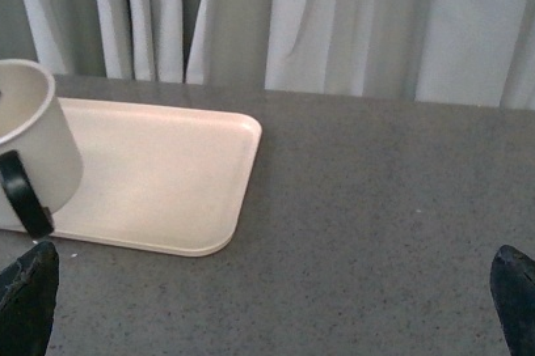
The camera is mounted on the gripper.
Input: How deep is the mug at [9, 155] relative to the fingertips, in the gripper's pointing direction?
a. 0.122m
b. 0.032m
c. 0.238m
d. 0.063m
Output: c
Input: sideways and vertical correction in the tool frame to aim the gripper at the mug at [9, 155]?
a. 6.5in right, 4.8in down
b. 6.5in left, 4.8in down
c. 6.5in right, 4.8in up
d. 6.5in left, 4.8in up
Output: b
